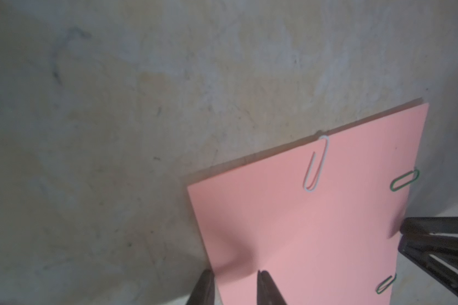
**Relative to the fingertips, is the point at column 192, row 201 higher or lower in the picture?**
higher

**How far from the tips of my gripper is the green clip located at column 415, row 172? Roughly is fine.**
14cm

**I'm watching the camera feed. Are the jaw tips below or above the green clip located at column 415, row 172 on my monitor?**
below

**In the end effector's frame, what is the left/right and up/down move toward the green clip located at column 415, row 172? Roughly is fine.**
13cm right and 3cm up

